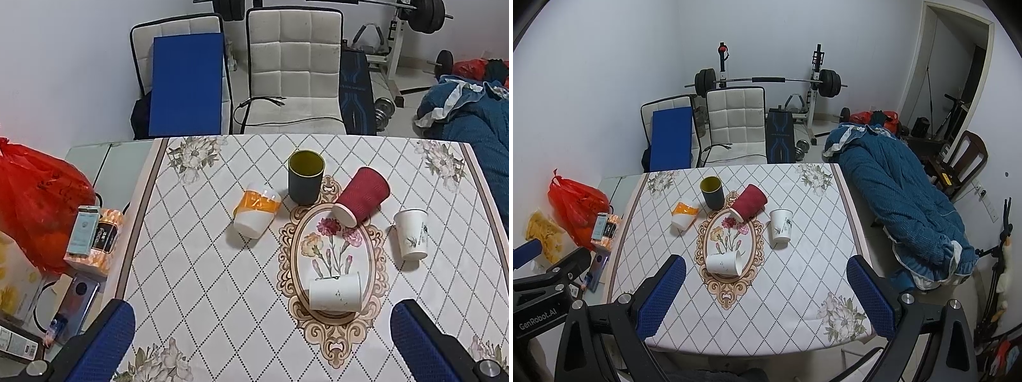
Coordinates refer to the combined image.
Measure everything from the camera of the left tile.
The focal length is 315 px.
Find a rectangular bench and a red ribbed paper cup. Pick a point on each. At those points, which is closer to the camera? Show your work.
Rectangular bench: pixel (207, 322), depth: about 54.2 cm
Red ribbed paper cup: pixel (361, 196), depth: about 60.2 cm
Depths: 54.2 < 60.2
Closer to the camera: rectangular bench
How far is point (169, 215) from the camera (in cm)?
68.1
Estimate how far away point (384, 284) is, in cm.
56.6
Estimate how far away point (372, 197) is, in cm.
60.4
